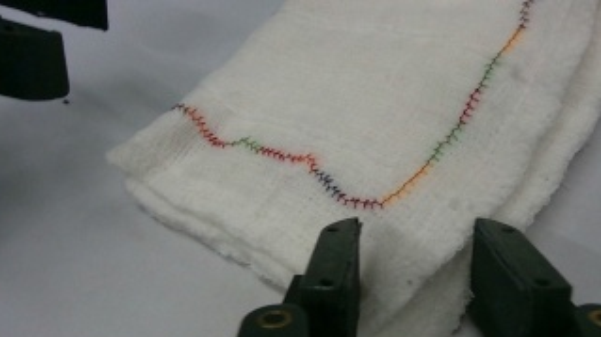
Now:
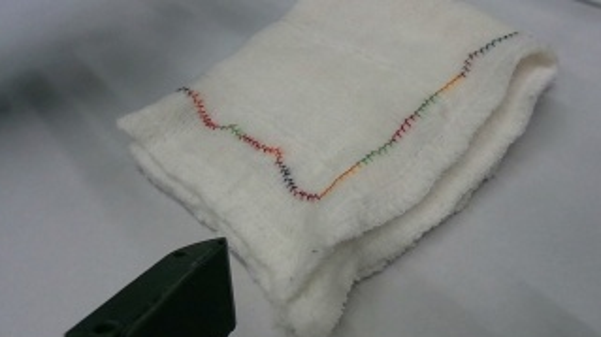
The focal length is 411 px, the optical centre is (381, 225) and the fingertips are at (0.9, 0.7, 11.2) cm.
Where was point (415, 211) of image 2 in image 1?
[517, 194]
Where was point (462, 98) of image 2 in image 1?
[535, 52]
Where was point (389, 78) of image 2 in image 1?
[432, 50]
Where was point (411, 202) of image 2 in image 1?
[511, 185]
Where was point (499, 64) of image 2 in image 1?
[572, 2]
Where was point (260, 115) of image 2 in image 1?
[278, 121]
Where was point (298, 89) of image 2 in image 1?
[320, 82]
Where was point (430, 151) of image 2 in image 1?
[515, 121]
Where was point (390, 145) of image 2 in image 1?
[460, 130]
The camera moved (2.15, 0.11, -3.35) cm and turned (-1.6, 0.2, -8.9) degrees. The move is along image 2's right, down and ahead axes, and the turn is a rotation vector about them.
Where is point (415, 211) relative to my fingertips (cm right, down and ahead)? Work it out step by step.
In image 1: (517, 194)
Lens distortion: small
Corrected for the turn = (517, 194) rotated by (1.6, -0.2, 8.9) degrees = (520, 204)
Parallax in x = 520 - 415 = 105 px
Pixels from centre = 520 - 381 = 139 px
Depth = (focal length × move right - pixels from centre × move ahead) / parallax = (411 × 2.15 - 139 × (-3.35)) / 105 = (883.65 - (-465.65)) / 105 = 1349.3 / 105 = 12.9 cm
Right of the camera = (x - centre x) × depth / focal length = (415 - 381) × 12.9 / 411 = 1.1 cm
Down from the camera = (y - centre y) × depth / focal length = (211 - 225) × 12.9 / 411 = -0.4 cm
Offset = (right, down, depth) - fingertips = (1.1, -0.4, 12.9) - (0.9, 0.7, 11.2) = (0.2, -1.1, 1.7) cm
Would closing now pinch that exact spot? no
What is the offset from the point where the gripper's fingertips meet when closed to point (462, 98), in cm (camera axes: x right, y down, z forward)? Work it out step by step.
In image 1: (535, 52)
Lens distortion: small
Corrected for the turn = (535, 52) rotated by (1.6, -0.2, 8.9) degrees = (561, 65)
Parallax in x = 561 - 462 = 99 px
Pixels from centre = 561 - 381 = 180 px
Depth = (focal length × move right - pixels from centre × move ahead) / parallax = (411 × 2.15 - 180 × (-3.35)) / 99 = (883.65 - (-603)) / 99 = 1486.65 / 99 = 15.0 cm
Right of the camera = (x - centre x) × depth / focal length = (462 - 381) × 15.0 / 411 = 3.0 cm
Down from the camera = (y - centre y) × depth / focal length = (98 - 225) × 15.0 / 411 = -4.6 cm
Offset = (right, down, depth) - fingertips = (3.0, -4.6, 15.0) - (0.9, 0.7, 11.2) = (2.1, -5.3, 3.8) cm
Would closing now pinch that exact spot? no
